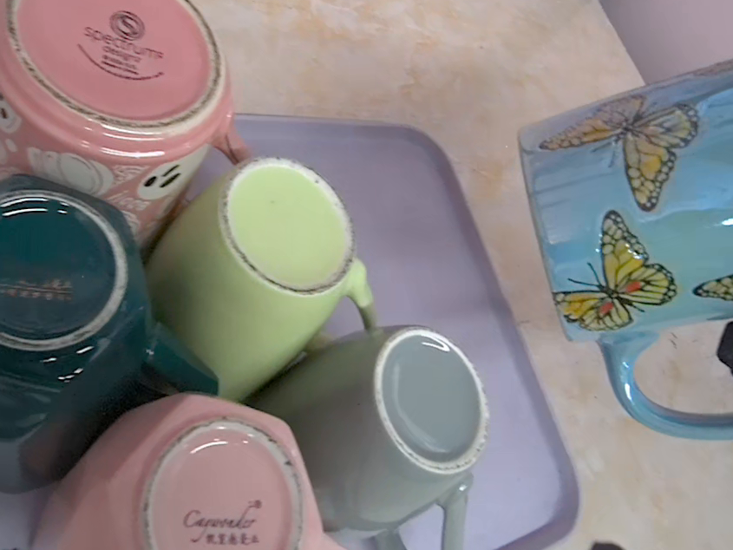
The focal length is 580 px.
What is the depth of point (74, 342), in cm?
15.9
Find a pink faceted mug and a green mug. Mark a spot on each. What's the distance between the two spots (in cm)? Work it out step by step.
Pink faceted mug: at (180, 546), depth ~ 15.0 cm
Green mug: at (255, 264), depth ~ 20.8 cm
Gap across the image ~ 6.9 cm
Depth gap = 20.8 - 15.0 = 5.8 cm
Distance = sqrt(gap across the image**2 + depth gap**2) = sqrt(6.9**2 + 5.8**2) = 9.0 cm
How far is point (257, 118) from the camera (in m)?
0.366
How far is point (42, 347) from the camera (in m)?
0.155
